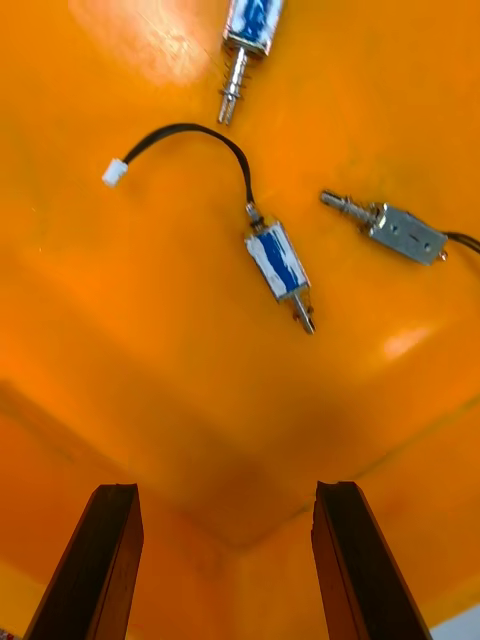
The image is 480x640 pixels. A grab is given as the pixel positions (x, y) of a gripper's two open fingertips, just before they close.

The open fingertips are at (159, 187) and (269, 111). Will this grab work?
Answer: No

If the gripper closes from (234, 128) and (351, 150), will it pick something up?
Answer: No

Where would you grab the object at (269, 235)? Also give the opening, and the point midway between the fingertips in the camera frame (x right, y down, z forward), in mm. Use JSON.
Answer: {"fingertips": [[240, 291], [323, 248]], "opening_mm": 38, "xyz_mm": [21, -17, 164]}

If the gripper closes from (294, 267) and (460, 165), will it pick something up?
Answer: No

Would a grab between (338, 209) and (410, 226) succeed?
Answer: No

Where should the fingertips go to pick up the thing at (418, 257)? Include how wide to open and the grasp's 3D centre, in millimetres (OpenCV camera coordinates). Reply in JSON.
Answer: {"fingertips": [[350, 258], [401, 175]], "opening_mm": 37, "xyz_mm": [58, -37, 158]}

